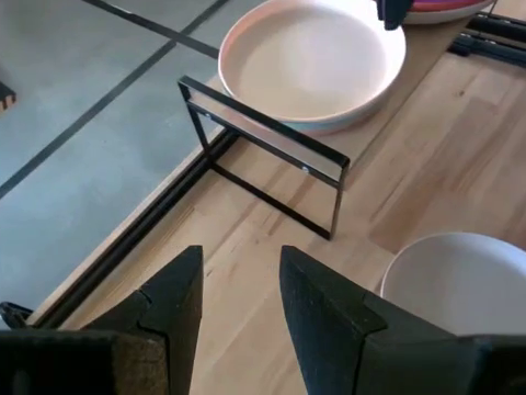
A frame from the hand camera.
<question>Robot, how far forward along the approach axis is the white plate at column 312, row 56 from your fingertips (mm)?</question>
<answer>Approx. 330 mm.</answer>
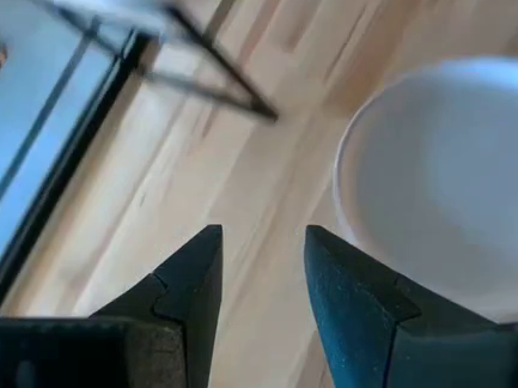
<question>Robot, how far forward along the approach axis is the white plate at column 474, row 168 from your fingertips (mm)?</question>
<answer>Approx. 180 mm.</answer>
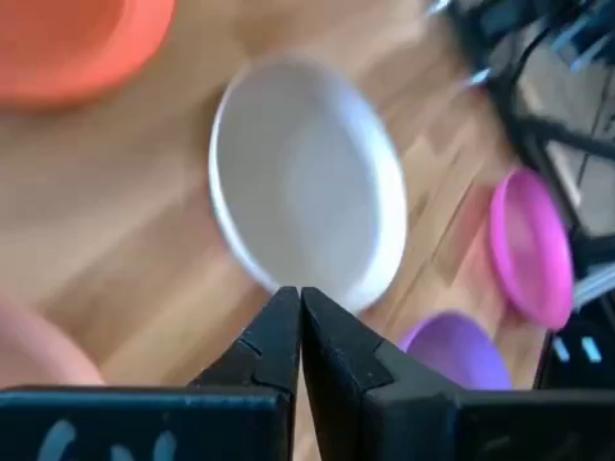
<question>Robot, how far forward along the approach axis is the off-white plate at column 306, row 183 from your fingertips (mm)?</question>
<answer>Approx. 204 mm.</answer>
